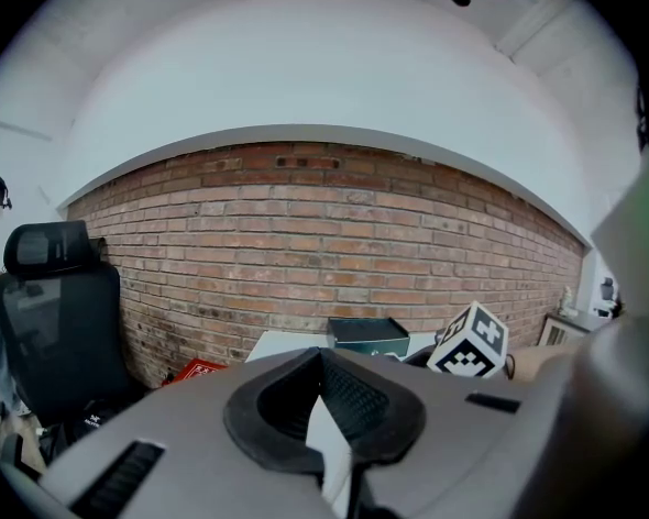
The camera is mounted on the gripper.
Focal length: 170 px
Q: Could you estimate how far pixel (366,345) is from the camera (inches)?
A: 17.3 inches.
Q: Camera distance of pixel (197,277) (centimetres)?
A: 56.9 centimetres.
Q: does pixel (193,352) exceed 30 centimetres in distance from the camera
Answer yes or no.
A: Yes.
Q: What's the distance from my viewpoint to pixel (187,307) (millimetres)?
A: 577 millimetres.
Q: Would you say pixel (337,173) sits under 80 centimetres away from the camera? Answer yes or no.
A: Yes.
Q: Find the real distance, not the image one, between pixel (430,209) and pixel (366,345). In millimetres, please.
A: 543 millimetres.
